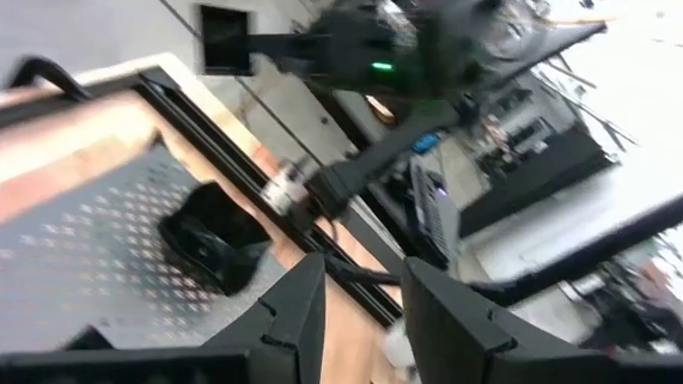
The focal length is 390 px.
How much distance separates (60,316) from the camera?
234 mm

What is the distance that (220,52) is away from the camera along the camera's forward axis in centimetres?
37.4

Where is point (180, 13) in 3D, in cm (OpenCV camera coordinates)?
(-116.8, -128.8, 280.1)

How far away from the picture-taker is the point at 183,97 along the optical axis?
2.318 ft

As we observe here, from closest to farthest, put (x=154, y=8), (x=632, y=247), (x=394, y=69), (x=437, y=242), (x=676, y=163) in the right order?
(x=394, y=69) < (x=632, y=247) < (x=437, y=242) < (x=154, y=8) < (x=676, y=163)

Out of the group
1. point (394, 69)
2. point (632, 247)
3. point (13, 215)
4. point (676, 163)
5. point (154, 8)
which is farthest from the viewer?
point (676, 163)

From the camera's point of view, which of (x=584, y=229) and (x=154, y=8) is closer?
(x=154, y=8)

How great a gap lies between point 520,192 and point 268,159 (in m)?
3.372

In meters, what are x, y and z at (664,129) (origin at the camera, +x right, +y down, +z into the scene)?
(2.819, -0.541, 3.423)

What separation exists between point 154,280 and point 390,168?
1.568 ft

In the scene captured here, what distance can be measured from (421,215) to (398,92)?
700 mm

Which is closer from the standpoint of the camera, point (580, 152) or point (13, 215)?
point (13, 215)

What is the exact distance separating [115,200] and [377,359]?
0.555 metres

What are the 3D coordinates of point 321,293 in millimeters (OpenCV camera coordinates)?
(-5, 23, 87)

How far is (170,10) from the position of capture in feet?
9.068

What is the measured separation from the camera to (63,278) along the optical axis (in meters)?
0.248

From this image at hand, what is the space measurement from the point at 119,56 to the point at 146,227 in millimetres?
2153

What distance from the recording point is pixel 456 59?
352mm

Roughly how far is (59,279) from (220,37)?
0.251 meters

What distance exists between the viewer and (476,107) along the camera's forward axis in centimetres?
65.0

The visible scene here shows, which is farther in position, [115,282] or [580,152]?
[580,152]

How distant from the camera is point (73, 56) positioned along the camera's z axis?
180.6 centimetres

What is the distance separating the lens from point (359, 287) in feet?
2.538
